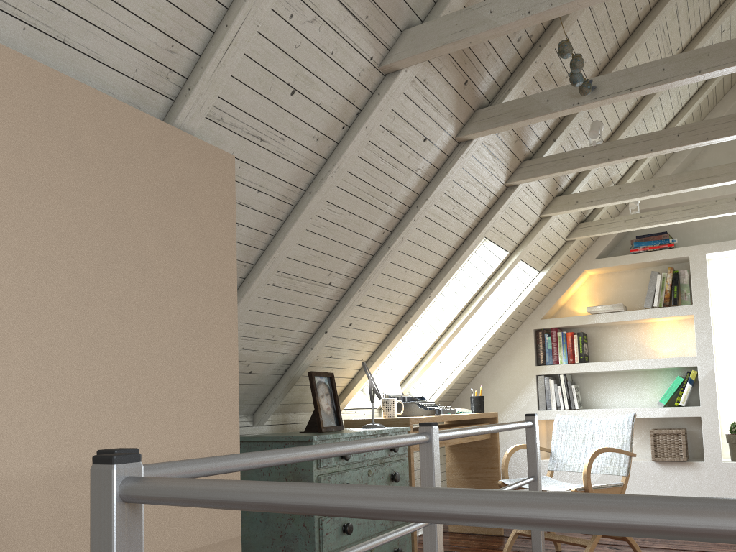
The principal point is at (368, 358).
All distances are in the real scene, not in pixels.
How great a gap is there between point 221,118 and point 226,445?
33.5 inches

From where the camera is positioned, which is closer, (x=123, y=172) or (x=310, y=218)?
(x=123, y=172)

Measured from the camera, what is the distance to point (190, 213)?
153 cm

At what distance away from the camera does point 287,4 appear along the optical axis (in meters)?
1.55

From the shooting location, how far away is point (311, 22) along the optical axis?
1.63m

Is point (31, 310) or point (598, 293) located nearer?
point (31, 310)

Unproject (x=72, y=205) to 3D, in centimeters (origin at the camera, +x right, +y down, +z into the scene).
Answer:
(-59, -30, 126)

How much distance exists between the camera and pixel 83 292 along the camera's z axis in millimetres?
1263

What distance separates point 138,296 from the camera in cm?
138

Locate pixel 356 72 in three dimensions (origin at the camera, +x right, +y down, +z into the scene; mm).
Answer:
(-35, -836, 1853)

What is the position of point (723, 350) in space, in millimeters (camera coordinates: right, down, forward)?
(2347, -51, 4174)

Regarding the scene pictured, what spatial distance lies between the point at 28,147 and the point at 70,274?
0.24m

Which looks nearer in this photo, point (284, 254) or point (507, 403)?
point (284, 254)

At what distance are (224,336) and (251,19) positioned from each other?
751 millimetres

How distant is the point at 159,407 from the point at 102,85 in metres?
0.72

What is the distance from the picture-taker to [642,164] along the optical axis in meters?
3.81

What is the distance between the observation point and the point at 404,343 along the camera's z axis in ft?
12.6

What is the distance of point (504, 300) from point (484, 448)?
100 cm

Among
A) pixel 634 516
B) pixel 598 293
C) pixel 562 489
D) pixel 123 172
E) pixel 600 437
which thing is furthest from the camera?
pixel 598 293

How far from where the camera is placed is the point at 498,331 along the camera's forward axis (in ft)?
14.0

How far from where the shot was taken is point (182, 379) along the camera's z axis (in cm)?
147

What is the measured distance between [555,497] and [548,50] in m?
2.39

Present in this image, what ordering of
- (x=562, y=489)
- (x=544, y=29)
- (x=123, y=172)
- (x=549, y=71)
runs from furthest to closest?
1. (x=562, y=489)
2. (x=549, y=71)
3. (x=544, y=29)
4. (x=123, y=172)
